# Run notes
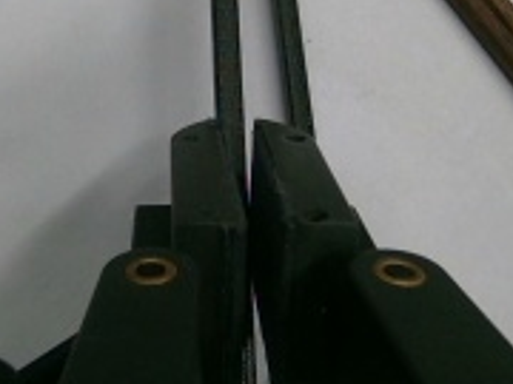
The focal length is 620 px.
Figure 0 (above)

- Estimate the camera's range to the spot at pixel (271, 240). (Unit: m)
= 0.085
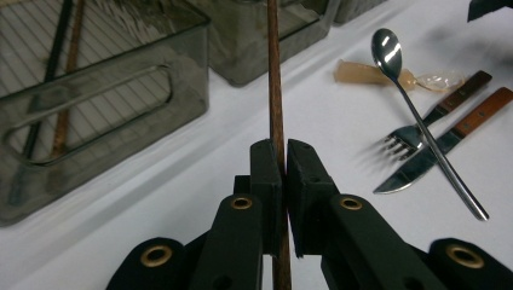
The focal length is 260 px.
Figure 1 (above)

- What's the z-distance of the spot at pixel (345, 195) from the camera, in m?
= 0.074
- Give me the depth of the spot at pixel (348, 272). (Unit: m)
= 0.063
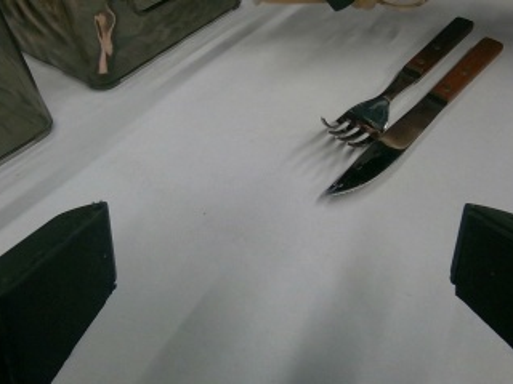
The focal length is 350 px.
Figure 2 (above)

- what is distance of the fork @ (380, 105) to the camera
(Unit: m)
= 0.205
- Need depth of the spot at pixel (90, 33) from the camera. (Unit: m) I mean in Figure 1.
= 0.254
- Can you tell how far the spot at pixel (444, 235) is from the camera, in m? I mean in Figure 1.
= 0.179
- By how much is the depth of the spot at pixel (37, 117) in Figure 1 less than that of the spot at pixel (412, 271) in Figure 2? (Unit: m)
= 0.029
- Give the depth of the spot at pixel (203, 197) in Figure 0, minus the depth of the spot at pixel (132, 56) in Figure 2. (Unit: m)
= -0.120
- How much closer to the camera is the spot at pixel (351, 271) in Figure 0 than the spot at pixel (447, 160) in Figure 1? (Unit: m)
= 0.137
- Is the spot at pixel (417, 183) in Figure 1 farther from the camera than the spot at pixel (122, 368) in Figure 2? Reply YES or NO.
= YES
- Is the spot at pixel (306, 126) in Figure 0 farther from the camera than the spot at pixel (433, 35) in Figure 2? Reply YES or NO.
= NO
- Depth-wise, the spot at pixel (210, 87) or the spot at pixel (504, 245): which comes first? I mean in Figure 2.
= spot at pixel (504, 245)
